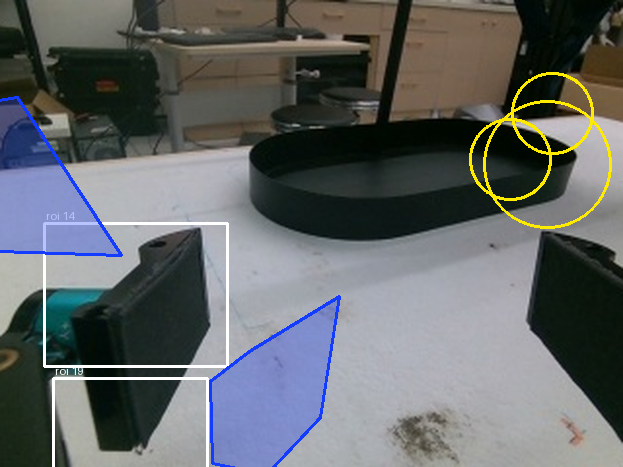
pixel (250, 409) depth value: 159 millimetres.
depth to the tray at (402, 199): 268 millimetres.
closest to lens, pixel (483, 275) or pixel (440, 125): Pixel (483, 275).
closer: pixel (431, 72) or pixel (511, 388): Pixel (511, 388).
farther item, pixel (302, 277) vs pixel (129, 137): Pixel (129, 137).
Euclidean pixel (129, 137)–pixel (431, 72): 1911 millimetres.
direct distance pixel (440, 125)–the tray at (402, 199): 213 millimetres.
